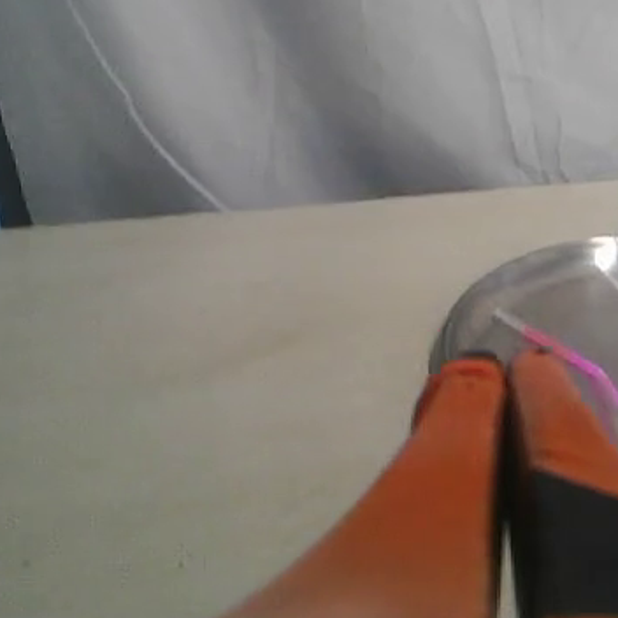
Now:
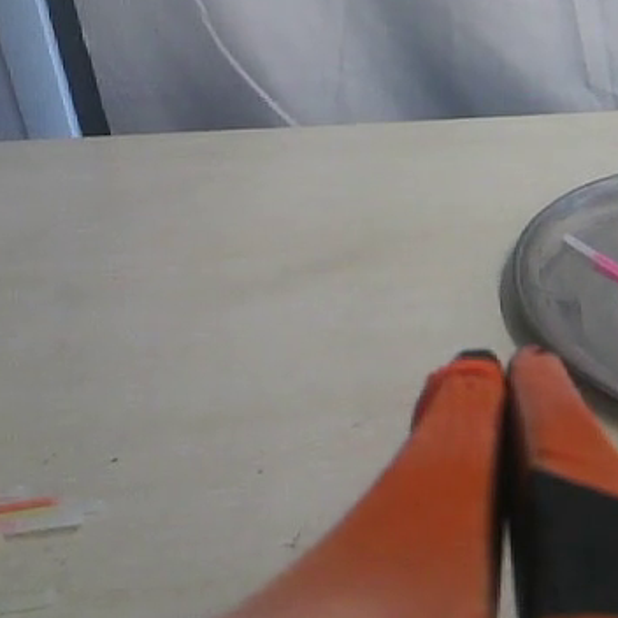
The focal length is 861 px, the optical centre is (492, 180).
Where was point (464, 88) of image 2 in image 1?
[394, 168]
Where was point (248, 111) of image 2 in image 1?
[175, 195]
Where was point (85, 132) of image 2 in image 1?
[4, 223]
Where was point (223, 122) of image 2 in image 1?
[149, 208]
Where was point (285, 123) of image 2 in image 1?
[213, 207]
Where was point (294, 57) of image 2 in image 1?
[222, 141]
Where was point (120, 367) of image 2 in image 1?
[36, 465]
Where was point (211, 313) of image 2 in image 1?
[134, 404]
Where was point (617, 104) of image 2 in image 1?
[545, 178]
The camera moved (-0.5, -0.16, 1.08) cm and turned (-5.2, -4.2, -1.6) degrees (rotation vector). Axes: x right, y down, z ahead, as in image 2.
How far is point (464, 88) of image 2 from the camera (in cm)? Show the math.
Match in image 1: (394, 168)
Lens distortion: small
Corrected for the turn = (394, 168) rotated by (5.2, 4.2, 1.6) degrees = (459, 88)
Disparity in x = 459 - 464 = -5 px, too small to triangulate
Depth by eye ≈ 71.8 cm
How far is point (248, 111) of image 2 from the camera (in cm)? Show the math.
Match in image 1: (175, 195)
Lens distortion: small
Corrected for the turn = (175, 195) rotated by (5.2, 4.2, 1.6) degrees = (245, 109)
Disparity in x = 245 - 248 = -3 px, too small to triangulate
Depth by eye ≈ 71.7 cm
